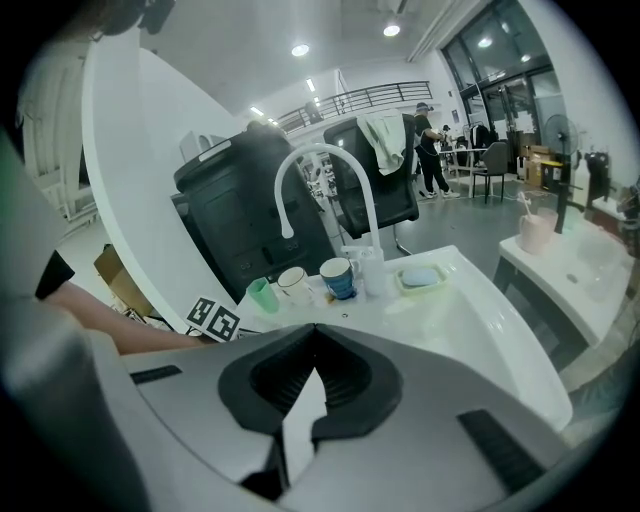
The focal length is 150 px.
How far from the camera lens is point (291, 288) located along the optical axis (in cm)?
35.2

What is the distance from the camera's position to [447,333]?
7.70 inches

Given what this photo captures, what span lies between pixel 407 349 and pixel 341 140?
0.78 meters

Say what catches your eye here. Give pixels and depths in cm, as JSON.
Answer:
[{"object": "white faucet", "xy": [335, 151], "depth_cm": 23.6}]

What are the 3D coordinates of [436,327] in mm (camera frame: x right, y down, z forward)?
(214, 137, 215)

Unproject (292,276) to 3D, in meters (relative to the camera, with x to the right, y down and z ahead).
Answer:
(-0.068, 0.066, 0.392)

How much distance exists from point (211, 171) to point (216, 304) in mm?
514

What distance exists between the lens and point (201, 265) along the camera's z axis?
0.54 meters

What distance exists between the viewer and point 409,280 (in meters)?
0.33

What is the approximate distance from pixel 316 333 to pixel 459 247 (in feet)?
5.06

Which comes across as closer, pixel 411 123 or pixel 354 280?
pixel 354 280

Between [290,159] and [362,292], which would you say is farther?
[362,292]

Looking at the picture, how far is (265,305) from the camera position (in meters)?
0.40

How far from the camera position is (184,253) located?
1.558ft

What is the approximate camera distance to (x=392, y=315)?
0.28m

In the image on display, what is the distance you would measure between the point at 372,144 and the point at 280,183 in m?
0.54

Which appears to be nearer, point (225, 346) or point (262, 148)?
point (225, 346)

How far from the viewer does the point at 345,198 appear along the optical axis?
822 mm
